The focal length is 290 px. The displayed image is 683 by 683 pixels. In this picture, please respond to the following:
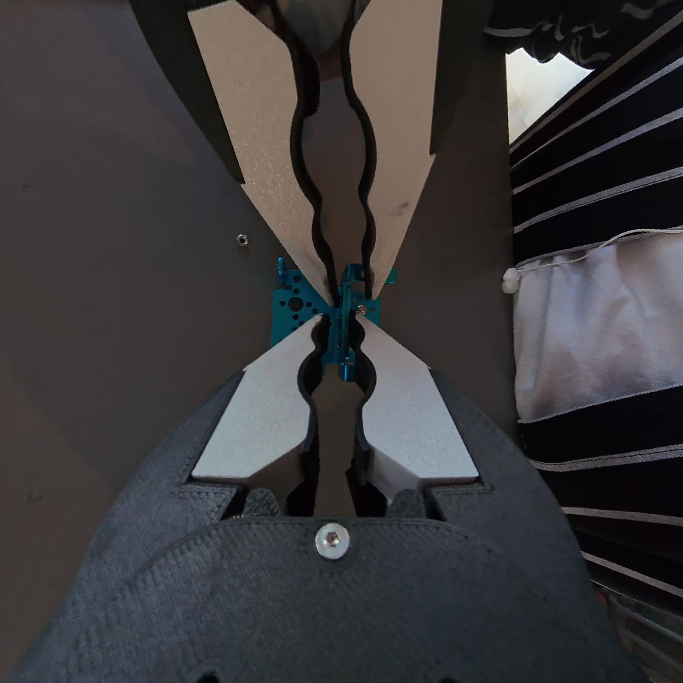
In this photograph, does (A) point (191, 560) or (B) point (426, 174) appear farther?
(B) point (426, 174)

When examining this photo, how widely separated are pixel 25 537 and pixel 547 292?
0.315 m

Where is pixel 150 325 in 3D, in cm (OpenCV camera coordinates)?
(-8.7, -0.7, 13.1)

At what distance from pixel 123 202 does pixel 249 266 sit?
0.058 meters

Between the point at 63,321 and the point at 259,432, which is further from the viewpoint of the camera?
the point at 63,321

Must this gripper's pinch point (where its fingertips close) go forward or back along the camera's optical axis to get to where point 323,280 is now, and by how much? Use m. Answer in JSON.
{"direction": "back", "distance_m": 0.029}

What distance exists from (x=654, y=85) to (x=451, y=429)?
0.872ft

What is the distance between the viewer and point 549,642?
40 mm

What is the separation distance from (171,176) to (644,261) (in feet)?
0.891

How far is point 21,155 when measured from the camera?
11.3 centimetres

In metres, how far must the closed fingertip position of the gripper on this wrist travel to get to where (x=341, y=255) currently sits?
0.044

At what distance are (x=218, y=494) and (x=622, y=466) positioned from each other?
22.3cm

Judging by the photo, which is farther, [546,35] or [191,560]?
[546,35]

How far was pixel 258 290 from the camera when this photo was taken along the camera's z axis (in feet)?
0.502

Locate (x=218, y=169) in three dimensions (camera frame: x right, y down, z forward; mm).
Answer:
(-62, -87, 145)

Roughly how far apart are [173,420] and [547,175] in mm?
306

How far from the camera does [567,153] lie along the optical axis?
0.703ft

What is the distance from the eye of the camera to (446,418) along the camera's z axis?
7.8cm

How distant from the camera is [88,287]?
0.398 feet

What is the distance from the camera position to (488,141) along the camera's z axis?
0.771 ft

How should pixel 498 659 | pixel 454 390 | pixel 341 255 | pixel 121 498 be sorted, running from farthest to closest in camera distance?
1. pixel 341 255
2. pixel 454 390
3. pixel 121 498
4. pixel 498 659

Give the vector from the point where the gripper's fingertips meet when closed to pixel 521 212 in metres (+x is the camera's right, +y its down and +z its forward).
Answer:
(0.151, -0.093, 0.087)

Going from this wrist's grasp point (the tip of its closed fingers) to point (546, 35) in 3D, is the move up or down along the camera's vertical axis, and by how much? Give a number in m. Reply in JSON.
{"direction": "up", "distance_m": 0.245}

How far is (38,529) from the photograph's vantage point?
113mm

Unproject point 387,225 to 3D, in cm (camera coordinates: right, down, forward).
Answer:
(1.8, -4.4, 10.9)

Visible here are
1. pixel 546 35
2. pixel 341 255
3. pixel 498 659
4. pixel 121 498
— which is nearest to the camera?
pixel 498 659

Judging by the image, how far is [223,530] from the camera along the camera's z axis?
5.2cm
